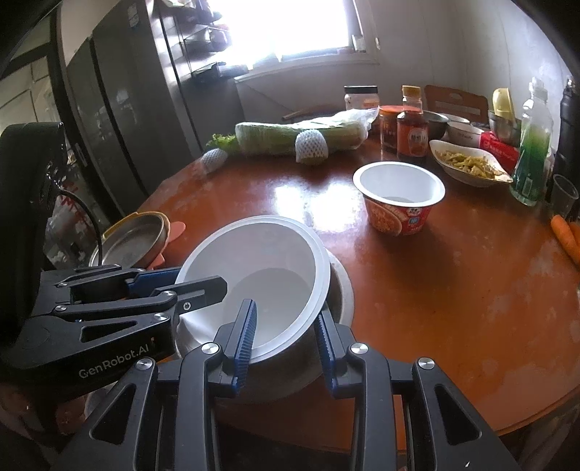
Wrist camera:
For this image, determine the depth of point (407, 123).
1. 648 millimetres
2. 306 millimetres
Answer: 2
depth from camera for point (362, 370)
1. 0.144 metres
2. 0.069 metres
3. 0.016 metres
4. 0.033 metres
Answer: 2
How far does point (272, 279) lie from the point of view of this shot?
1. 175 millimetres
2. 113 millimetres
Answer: 1
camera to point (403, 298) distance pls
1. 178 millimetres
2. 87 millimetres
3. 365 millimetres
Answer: 1
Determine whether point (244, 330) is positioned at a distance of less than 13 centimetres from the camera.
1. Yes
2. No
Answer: 1
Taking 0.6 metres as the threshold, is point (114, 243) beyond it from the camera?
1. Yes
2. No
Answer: 2
